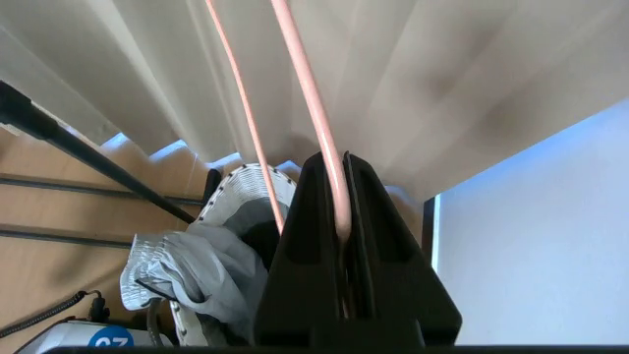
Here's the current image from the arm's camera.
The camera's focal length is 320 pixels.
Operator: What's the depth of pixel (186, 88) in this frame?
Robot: about 0.681m
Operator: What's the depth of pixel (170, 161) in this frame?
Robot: about 1.023m
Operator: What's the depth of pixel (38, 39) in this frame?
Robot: about 0.578m
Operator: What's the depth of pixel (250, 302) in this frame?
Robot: about 0.775m
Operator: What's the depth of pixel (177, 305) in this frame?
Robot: about 0.530m
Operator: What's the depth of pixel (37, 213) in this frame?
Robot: about 0.946m
